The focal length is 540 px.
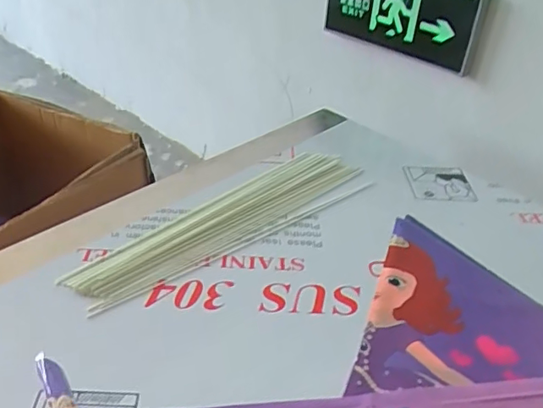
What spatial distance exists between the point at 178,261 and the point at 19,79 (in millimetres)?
1803

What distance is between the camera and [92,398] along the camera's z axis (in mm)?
497

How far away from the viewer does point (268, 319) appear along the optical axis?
0.58 m

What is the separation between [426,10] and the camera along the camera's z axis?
1.05 metres

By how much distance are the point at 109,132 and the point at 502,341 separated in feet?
2.59

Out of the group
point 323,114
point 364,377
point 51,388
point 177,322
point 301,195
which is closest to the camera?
point 51,388

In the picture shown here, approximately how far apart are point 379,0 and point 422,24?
149 millimetres

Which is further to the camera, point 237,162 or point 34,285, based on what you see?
point 237,162

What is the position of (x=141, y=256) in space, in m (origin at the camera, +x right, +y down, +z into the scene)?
(-0.158, 0.064, 0.651)

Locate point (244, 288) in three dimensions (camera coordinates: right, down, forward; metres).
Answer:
(-0.032, 0.097, 0.619)

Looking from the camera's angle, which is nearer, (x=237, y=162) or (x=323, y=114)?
(x=237, y=162)

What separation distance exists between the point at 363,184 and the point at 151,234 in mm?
317

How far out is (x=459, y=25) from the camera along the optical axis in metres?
0.99

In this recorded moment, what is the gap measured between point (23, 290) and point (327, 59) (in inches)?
35.89

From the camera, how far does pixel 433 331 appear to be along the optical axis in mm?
577

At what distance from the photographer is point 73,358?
0.53 meters

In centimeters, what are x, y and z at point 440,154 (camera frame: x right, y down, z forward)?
(33.3, -9.8, 105.7)

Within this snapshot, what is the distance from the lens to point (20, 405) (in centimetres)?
48.5

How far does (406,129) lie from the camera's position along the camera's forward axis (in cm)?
105.2

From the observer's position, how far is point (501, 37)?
977 mm

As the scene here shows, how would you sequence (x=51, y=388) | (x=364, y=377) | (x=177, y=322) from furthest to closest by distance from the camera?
(x=177, y=322) → (x=364, y=377) → (x=51, y=388)

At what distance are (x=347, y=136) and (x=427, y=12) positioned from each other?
12.26 inches
